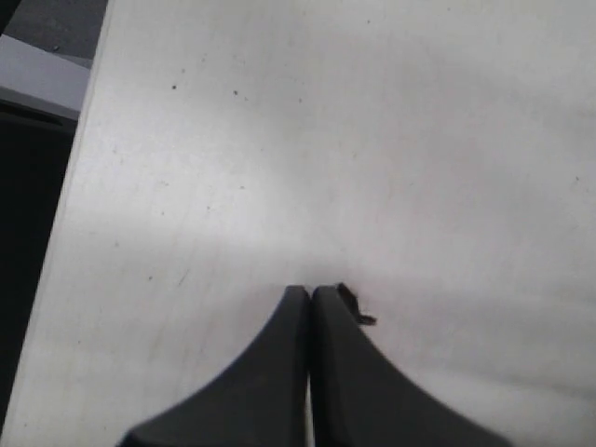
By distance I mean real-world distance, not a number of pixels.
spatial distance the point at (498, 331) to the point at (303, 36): 0.113 m
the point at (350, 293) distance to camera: 0.140 m
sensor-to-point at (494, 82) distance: 0.155 m
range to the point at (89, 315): 0.127 m
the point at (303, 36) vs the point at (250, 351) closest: The point at (250, 351)
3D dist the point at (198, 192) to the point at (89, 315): 0.045 m
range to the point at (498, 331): 0.149 m
